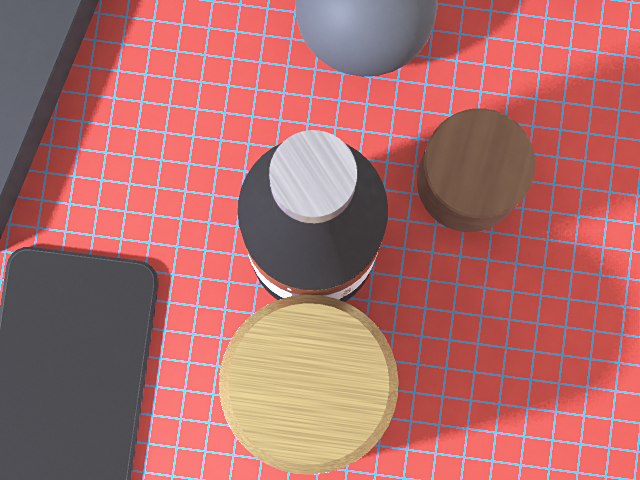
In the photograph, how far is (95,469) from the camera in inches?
30.18

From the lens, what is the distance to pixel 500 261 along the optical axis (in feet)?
2.58

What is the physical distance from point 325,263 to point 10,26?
228 millimetres

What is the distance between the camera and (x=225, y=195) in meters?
0.79

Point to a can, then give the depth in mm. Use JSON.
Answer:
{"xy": [308, 384], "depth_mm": 670}

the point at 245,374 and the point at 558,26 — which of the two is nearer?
the point at 245,374

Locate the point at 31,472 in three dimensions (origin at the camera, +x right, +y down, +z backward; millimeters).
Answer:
(-135, 109, -766)

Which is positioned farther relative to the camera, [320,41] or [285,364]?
[320,41]

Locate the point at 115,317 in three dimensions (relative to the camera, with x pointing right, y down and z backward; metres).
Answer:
(-0.097, 0.037, -0.775)

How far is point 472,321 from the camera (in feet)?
2.57

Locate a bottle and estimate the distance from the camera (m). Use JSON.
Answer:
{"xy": [312, 217], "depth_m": 0.558}

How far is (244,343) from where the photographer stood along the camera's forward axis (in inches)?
26.46

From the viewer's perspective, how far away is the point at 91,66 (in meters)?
0.80

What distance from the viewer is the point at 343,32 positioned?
740 mm

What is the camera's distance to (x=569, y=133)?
795 mm

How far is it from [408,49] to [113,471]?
0.24 meters

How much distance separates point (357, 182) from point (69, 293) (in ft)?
0.70

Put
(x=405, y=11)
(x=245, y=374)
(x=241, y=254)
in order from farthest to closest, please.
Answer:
(x=241, y=254) > (x=405, y=11) > (x=245, y=374)

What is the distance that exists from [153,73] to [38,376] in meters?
0.16
